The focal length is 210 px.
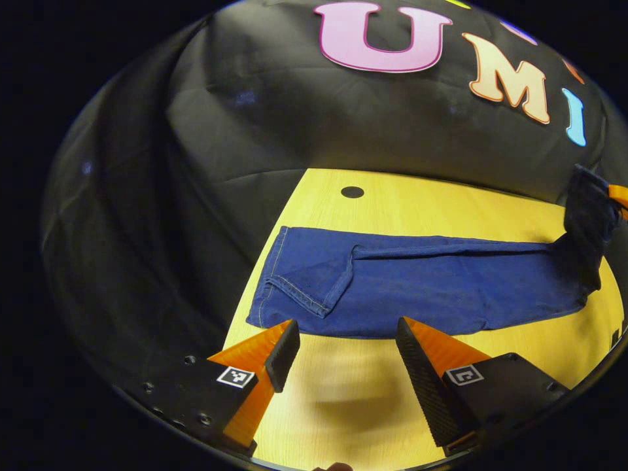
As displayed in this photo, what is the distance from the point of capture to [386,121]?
1.362 ft

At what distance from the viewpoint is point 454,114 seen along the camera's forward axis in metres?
0.334

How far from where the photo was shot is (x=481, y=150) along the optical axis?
373 mm

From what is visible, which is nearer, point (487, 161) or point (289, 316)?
point (289, 316)

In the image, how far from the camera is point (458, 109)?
319 millimetres

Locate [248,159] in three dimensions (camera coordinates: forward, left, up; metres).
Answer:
(0.566, 0.201, 0.254)

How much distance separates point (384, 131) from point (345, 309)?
0.463m

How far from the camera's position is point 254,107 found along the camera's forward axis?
44.1cm

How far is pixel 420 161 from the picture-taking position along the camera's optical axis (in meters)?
0.474

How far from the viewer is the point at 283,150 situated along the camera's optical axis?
544 mm

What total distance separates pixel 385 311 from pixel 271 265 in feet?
0.606

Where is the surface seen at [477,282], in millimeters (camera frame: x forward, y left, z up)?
(245, -250, -85)

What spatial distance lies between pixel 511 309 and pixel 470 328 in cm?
9.7

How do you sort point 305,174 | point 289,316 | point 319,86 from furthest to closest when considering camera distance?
point 305,174 → point 319,86 → point 289,316

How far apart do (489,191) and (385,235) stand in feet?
1.456

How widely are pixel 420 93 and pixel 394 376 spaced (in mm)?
593

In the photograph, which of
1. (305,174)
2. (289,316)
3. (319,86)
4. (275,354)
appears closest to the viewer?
(275,354)

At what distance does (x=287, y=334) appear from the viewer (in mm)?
117

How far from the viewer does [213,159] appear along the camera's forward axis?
0.547 meters

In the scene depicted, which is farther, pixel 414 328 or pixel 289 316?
pixel 289 316

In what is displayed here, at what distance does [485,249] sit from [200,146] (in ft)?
2.479

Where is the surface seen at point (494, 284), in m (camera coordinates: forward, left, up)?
(0.235, -0.286, -0.090)

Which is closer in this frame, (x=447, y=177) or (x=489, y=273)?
(x=489, y=273)
